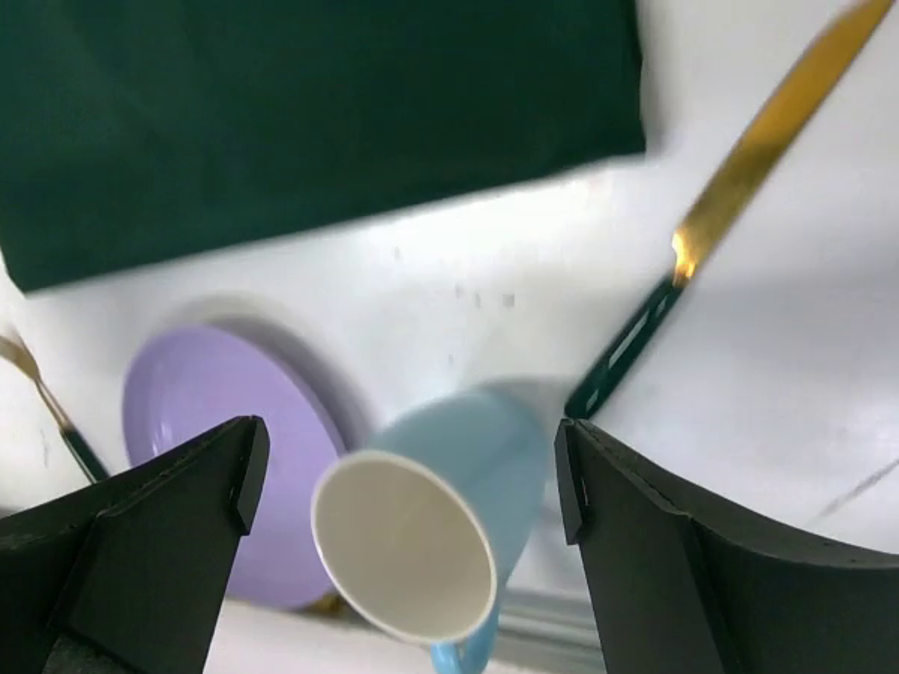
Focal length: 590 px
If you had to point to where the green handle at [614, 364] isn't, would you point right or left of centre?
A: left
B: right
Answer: A
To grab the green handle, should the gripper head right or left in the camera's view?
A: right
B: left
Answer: A
